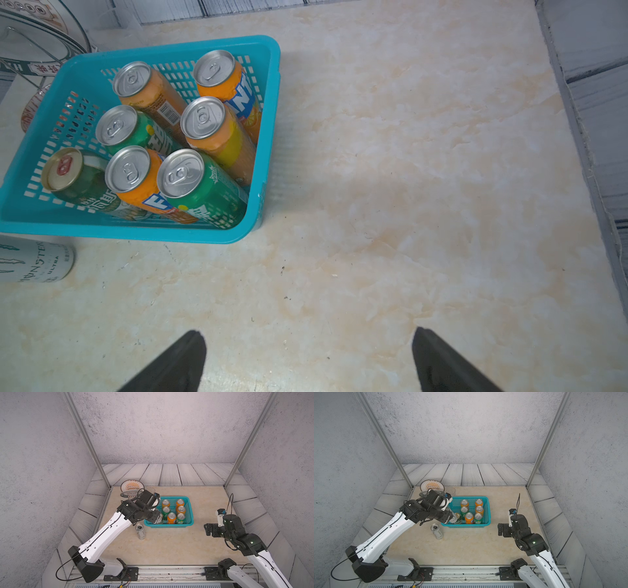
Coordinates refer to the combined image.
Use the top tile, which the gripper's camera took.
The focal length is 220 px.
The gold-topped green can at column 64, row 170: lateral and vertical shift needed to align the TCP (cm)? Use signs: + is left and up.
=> (+29.3, +1.0)
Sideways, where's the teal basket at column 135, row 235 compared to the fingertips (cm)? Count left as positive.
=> +18.7
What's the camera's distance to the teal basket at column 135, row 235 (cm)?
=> 23.4
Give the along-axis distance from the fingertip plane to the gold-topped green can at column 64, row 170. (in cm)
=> 18.7
